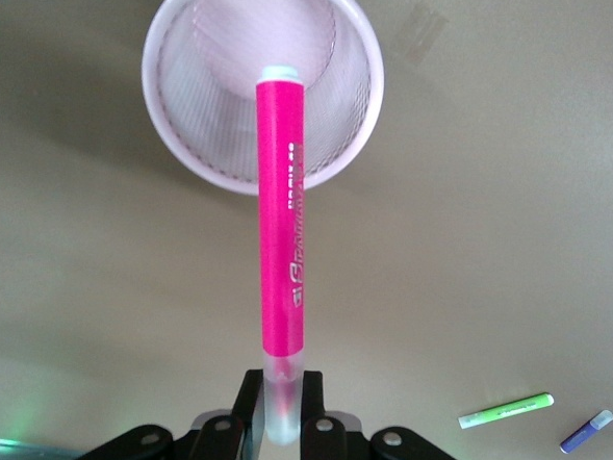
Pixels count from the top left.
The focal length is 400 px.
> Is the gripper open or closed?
It is closed on a marker.
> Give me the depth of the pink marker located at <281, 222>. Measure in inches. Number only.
5.0
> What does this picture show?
A black gripper holds a bright pink marker near a pale mesh cup on a plain grayish surface, with a green marker and a blue marker lying off to the right.
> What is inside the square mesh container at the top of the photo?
The mesh container is round, not square, and it looks empty.
